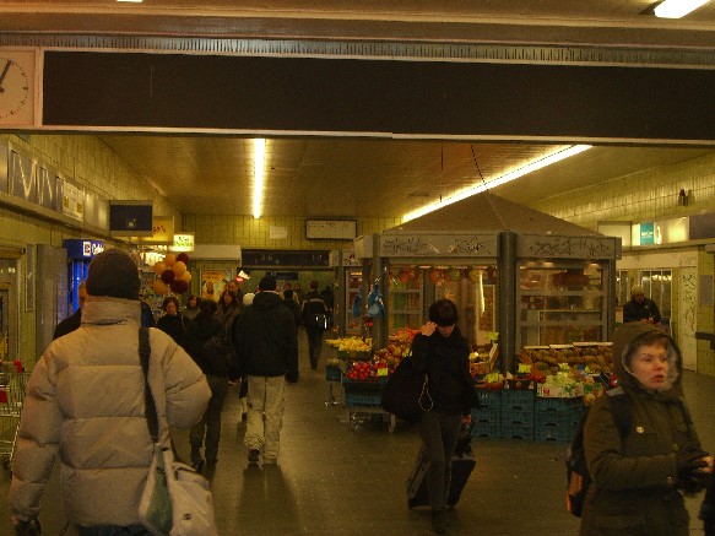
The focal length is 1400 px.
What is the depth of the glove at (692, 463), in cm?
490.0
